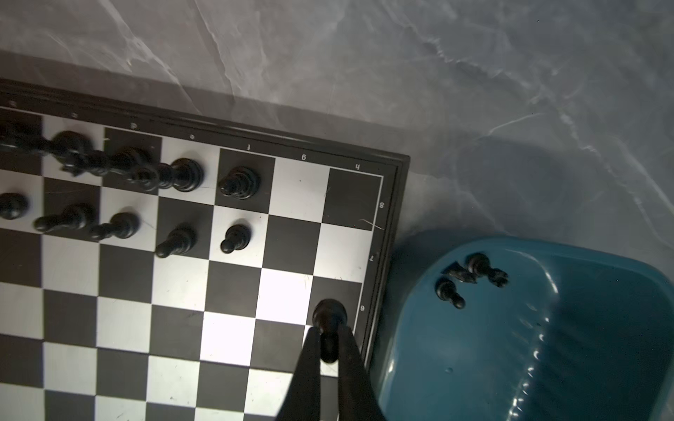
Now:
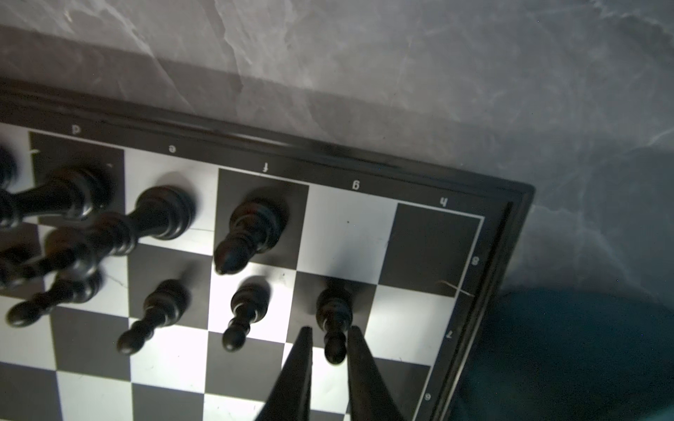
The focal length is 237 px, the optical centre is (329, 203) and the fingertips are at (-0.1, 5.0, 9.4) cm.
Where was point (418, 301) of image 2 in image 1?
[349, 234]
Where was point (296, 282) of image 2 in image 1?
[268, 222]
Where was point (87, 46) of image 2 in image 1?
[139, 79]
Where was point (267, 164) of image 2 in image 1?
[249, 145]
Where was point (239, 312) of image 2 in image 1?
[231, 236]
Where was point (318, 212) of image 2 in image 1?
[281, 174]
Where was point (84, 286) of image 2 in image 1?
[129, 226]
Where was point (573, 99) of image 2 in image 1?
[438, 108]
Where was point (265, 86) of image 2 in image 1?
[249, 102]
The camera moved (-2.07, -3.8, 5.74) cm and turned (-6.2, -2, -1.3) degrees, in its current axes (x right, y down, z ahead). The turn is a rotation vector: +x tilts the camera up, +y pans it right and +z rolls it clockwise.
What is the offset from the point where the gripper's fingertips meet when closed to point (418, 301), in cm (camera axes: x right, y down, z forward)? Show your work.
Same point in image 1: (349, 234)
Lens distortion: small
With the camera's turn undone = (349, 234) rotated by (6.2, 2, 1.3) degrees = (357, 209)
Shift in y = 209 - 301 = -92 px
Pixels from centre = 209 - 203 = 6 px
Depth = (focal length * move down - pixels from centre * move ahead) / shift = (237 * (-3.8) - 6 * 5.74) / (-92) = (-900.6 - 34.44) / (-92) = -935.04 / (-92) = 10.2 cm
Right of the camera ~ 3.9 cm
Down from the camera ~ 4.0 cm
Offset = (right, down, depth) - fingertips = (3.9, 4.0, 10.2) - (-0.1, 5.0, 9.4) = (4.0, -1.0, 0.8) cm
Is that point where the fingertips would close? maybe
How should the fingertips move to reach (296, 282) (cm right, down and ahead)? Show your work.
Same point in image 1: (268, 222)
Lens distortion: small
With the camera's turn undone = (268, 222) rotated by (6.2, 2, 1.3) degrees = (277, 195)
Shift in y = 195 - 282 = -87 px
Pixels from centre = 195 - 203 = -8 px
Depth = (focal length * move down - pixels from centre * move ahead) / shift = (237 * (-3.8) - (-8) * 5.74) / (-87) = (-900.6 - (-45.92)) / (-87) = -854.68 / (-87) = 9.8 cm
Right of the camera ~ -1.4 cm
Down from the camera ~ 3.1 cm
Offset = (right, down, depth) - fingertips = (-1.4, 3.1, 9.8) - (-0.1, 5.0, 9.4) = (-1.3, -1.9, 0.4) cm
Is that point where the fingertips would close? maybe
